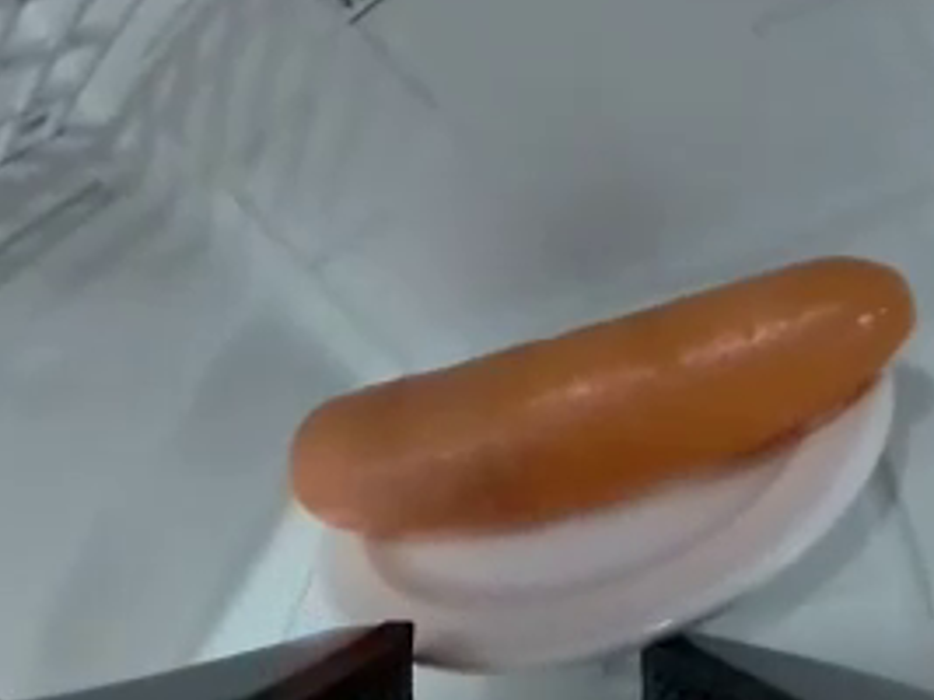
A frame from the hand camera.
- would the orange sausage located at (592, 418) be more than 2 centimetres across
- yes
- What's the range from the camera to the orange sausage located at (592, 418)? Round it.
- 5 inches
